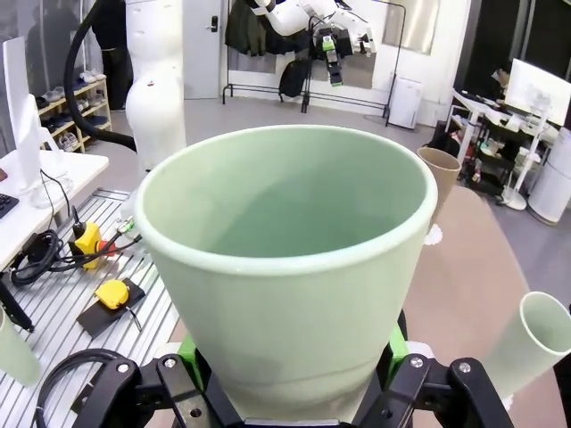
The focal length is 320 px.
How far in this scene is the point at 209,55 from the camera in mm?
3529

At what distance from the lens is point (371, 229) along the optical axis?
114 millimetres

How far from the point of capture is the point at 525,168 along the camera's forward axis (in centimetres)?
222.9

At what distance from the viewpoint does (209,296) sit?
65 millimetres

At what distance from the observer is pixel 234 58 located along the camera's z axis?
3.629 meters

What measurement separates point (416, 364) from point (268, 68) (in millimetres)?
4082

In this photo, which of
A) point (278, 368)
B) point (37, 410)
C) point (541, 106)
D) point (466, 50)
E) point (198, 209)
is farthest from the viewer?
point (466, 50)

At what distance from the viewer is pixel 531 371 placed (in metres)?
0.241

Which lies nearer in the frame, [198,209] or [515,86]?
[198,209]

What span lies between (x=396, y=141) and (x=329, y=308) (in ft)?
11.405

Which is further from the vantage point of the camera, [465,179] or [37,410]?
[465,179]

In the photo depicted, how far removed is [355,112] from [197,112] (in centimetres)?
190.2

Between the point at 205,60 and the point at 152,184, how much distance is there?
412.6 centimetres

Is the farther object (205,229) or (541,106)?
(541,106)

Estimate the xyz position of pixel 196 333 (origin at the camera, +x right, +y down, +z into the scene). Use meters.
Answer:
(-0.024, 0.030, 0.082)

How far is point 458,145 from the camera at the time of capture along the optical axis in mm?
2638

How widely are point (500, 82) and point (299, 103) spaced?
2.475 meters

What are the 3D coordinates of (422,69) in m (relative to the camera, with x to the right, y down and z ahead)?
(1.629, -1.846, 3.343)

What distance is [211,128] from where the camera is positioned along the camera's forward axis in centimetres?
308.8

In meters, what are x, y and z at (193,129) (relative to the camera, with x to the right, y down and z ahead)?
(-0.927, -0.932, 3.050)

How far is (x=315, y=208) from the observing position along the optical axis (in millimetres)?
127

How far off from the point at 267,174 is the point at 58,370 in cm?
59.1

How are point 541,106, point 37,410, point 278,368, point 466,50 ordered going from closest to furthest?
point 278,368, point 37,410, point 541,106, point 466,50
